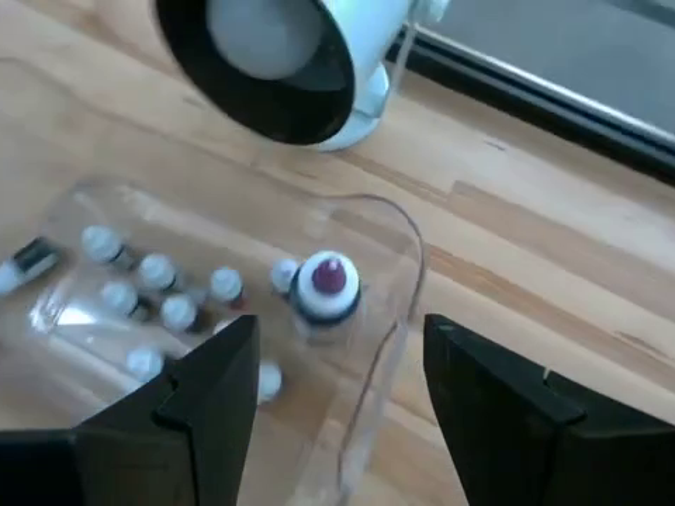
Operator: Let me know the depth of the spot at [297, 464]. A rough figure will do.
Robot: 0.27 meters
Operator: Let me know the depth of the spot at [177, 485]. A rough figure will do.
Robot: 0.05 meters
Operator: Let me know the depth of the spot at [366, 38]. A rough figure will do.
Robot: 0.20 meters
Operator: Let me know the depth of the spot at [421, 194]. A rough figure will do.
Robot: 0.33 meters
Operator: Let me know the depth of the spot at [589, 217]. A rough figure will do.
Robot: 0.34 meters
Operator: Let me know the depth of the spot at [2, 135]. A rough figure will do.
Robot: 0.32 meters
